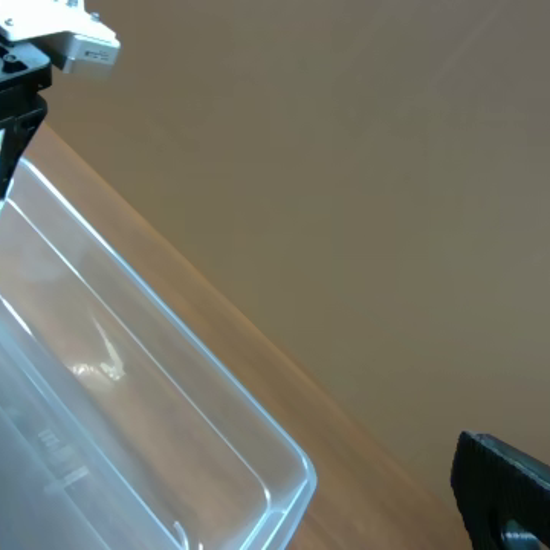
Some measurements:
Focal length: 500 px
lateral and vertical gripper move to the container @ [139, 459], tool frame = left by 2.5 inches and down by 7.6 inches
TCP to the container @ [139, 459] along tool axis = 7.5 inches
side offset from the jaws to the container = left by 2.5 inches
